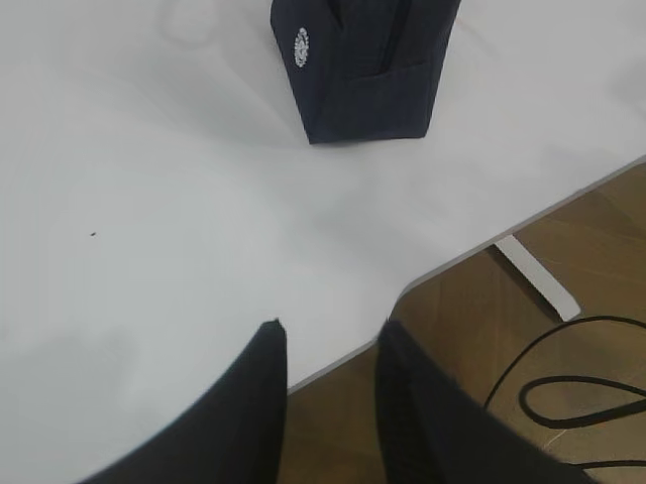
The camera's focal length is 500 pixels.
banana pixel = Can't see any banana.
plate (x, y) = Plate not visible.
